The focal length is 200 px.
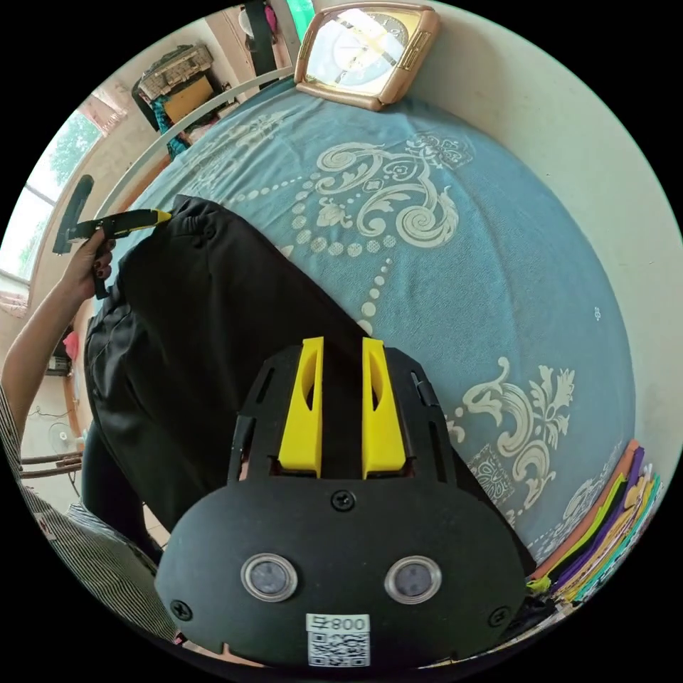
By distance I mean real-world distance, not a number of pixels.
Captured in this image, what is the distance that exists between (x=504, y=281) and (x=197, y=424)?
0.419 metres

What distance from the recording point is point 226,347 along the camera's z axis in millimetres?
206

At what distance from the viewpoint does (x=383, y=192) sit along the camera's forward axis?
21.7 centimetres

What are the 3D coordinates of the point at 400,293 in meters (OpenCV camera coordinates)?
(0.060, -0.058, 0.207)

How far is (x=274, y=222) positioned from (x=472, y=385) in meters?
0.319

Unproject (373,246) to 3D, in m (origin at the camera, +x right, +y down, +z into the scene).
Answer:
(0.033, -0.117, 0.214)

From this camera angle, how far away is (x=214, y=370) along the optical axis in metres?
0.207

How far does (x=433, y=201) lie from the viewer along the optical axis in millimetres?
208

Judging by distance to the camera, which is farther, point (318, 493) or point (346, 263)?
point (346, 263)

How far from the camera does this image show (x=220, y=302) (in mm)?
209

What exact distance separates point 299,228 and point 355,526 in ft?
0.913

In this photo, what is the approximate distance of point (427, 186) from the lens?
0.210 meters

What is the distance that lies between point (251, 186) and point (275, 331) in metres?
0.260

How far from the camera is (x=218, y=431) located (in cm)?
20.0

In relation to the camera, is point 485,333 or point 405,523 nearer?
point 405,523

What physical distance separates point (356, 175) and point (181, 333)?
1.059ft

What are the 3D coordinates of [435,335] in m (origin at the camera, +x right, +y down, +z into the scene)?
(0.097, -0.013, 0.200)

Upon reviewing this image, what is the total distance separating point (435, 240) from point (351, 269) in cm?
11.1

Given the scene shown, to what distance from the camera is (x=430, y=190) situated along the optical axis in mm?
210

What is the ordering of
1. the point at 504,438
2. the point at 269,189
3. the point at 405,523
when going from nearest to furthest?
the point at 405,523 < the point at 504,438 < the point at 269,189

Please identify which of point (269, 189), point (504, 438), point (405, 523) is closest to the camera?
point (405, 523)

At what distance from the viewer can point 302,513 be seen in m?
0.041
